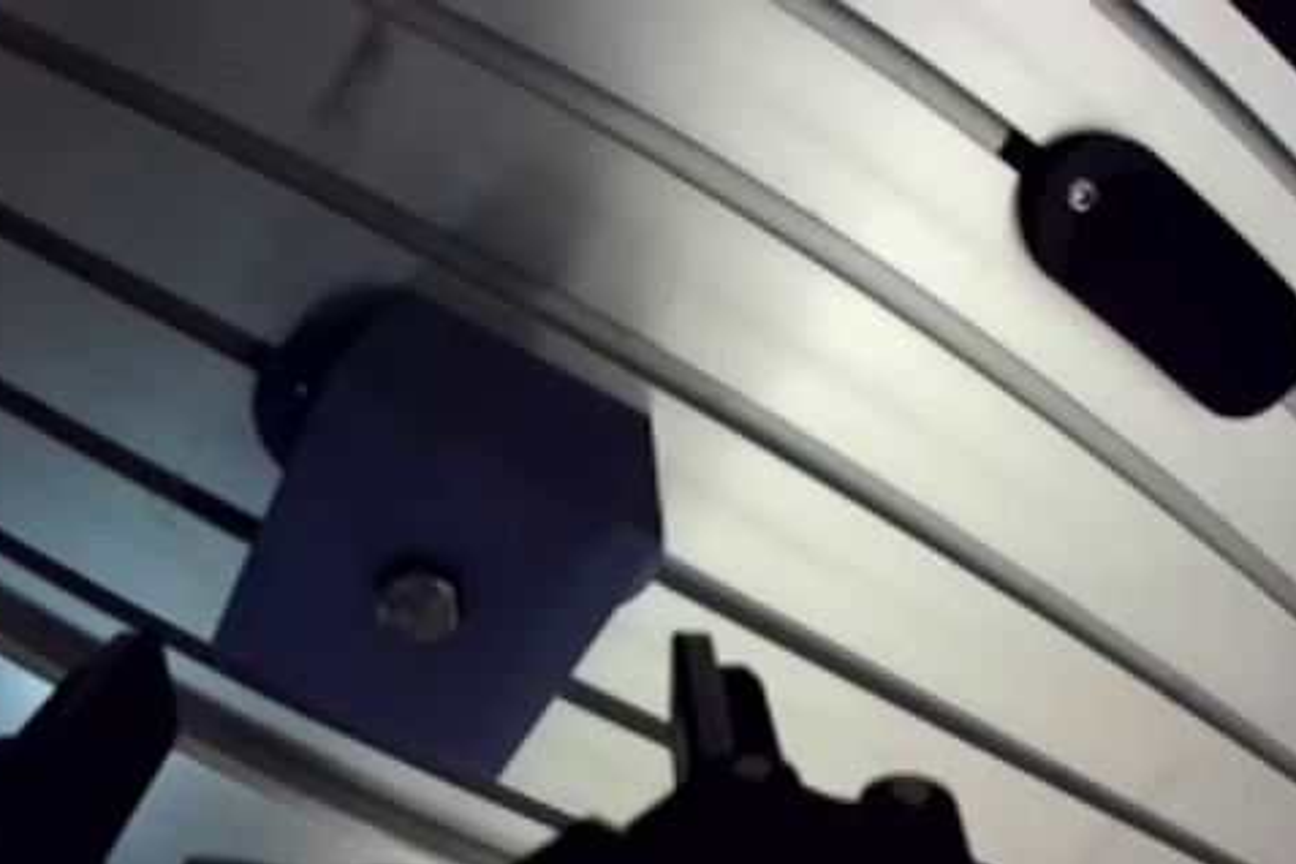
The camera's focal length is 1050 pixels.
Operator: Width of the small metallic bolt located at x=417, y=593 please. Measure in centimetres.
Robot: 1.7
